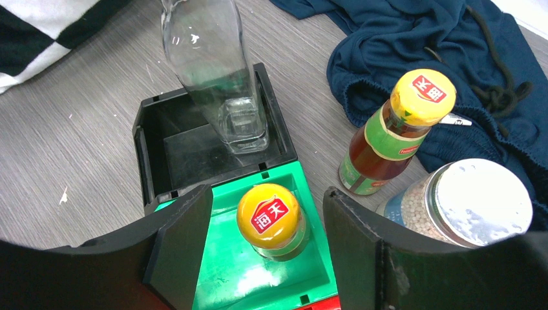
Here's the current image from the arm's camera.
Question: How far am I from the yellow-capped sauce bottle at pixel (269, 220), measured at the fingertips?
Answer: 0.017m

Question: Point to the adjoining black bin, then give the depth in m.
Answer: (150, 152), 0.331m

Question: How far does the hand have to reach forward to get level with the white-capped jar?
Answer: 0.005m

